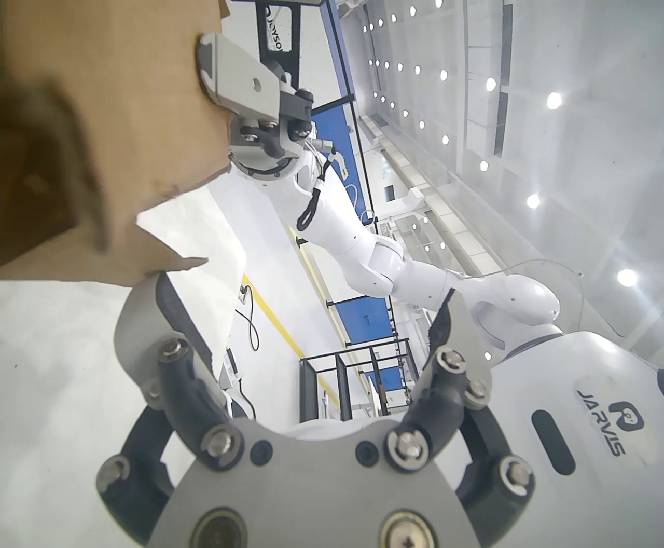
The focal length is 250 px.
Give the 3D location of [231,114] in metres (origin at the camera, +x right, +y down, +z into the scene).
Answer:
(-0.037, -0.070, 0.104)

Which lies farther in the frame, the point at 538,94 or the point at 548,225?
the point at 548,225

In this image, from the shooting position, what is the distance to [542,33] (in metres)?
2.744

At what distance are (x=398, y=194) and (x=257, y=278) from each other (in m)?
5.443

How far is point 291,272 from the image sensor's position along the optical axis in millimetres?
3009

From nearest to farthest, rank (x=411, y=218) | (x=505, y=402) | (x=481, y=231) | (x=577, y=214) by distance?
(x=505, y=402), (x=577, y=214), (x=481, y=231), (x=411, y=218)

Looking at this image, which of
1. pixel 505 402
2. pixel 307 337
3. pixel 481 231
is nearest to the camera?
pixel 505 402

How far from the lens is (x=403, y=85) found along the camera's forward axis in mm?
5891

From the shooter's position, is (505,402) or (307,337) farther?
(307,337)

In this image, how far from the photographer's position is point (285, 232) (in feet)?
10.462

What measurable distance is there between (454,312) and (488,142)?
227.73 inches

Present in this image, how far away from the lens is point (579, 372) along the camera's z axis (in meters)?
0.275

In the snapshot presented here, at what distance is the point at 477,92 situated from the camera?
413.2 centimetres

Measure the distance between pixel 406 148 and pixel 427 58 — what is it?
1921 millimetres

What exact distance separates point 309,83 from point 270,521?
9.436ft

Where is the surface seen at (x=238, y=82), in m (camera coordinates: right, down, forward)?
(-0.031, -0.077, 0.094)

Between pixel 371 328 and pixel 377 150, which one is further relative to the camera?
pixel 377 150

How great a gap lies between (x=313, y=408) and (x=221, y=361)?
2243 millimetres

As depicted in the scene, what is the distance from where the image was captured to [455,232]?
213.68 inches

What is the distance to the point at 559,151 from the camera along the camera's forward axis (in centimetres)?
318.5

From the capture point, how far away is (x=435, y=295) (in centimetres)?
46.6

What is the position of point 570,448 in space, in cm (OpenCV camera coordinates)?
(27.4, 18.4, 23.9)

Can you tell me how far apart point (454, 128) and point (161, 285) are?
21.307 feet
